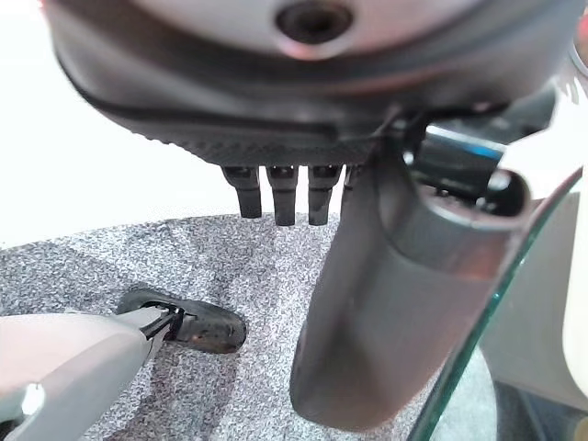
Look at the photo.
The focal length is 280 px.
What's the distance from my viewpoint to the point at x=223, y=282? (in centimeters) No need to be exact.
44

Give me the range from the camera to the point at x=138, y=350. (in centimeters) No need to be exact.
26

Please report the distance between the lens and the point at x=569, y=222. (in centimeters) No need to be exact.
17

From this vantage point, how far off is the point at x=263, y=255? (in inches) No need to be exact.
18

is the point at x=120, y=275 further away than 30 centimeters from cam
yes

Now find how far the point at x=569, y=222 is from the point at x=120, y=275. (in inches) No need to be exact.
20

